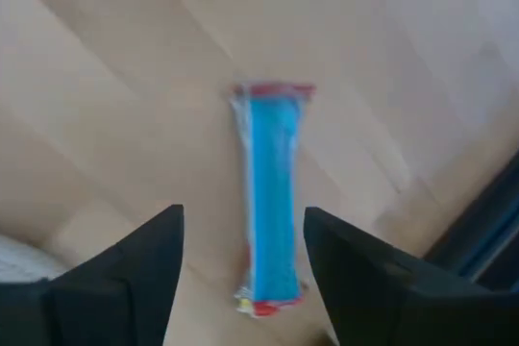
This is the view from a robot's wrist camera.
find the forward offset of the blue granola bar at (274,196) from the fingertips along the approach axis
5.6 centimetres
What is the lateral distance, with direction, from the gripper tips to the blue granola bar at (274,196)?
right 2.0 centimetres
